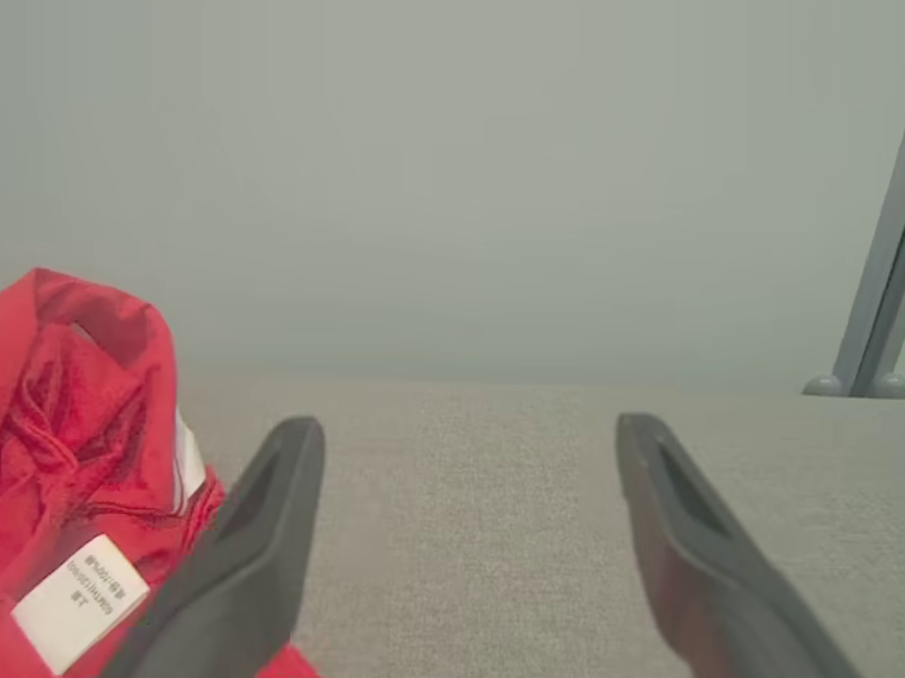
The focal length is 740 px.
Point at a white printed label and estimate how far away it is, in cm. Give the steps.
Position in the image: (92, 588)
Opposite edges: (33, 644), (126, 561)
Size in pixels = √((126 − 33)² + (644 − 561)²) = 125 px
Actual size ≈ 3.2 cm
Depth = focal length × actual size / size in pixels = 740 × 3.2 / 125 = 18.9 cm
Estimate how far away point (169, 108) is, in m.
0.643
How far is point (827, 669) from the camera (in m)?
0.065
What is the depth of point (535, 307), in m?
0.738
